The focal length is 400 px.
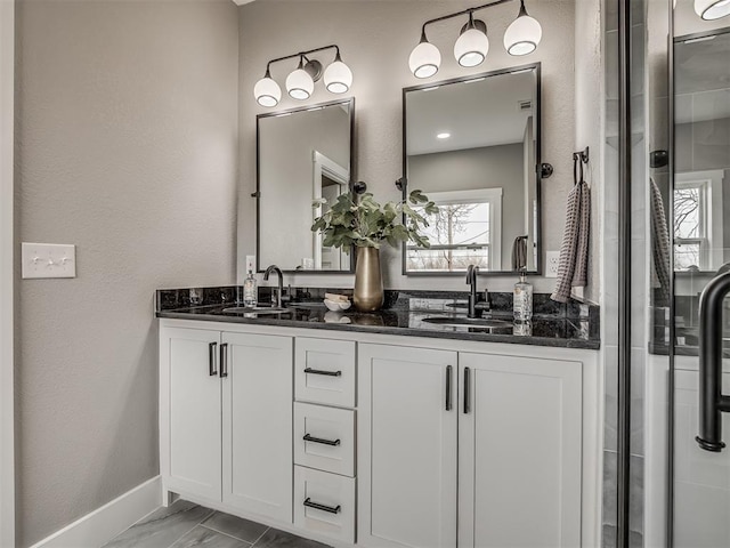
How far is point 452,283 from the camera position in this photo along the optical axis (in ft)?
6.38

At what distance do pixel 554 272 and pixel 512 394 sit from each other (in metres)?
0.77

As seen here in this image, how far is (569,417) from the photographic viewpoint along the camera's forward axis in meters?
1.16

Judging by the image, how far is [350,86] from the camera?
7.04ft

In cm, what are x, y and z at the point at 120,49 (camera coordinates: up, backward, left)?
(96, -171, 105)

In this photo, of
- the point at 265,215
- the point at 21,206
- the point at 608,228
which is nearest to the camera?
the point at 608,228

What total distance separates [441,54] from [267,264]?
1.46 m

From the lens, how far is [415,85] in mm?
2008

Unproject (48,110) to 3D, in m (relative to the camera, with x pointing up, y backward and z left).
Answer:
(0.59, -1.44, 1.14)

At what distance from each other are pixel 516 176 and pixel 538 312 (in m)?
0.62

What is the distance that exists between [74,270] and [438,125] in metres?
1.68

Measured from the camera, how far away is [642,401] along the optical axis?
1.01 m

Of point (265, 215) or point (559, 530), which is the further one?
point (265, 215)

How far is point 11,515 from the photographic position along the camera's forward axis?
1.32 m

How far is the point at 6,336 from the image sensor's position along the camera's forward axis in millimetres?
1296

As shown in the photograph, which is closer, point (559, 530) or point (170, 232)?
point (559, 530)

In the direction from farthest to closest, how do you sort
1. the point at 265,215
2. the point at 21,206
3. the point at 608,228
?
the point at 265,215
the point at 21,206
the point at 608,228

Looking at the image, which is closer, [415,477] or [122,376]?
[415,477]

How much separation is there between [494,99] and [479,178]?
1.20ft

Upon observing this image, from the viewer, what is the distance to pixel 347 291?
2154 millimetres

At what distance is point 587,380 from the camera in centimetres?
114

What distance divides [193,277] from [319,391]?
40.8 inches

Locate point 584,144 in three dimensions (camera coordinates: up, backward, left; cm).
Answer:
(49, -150, -83)
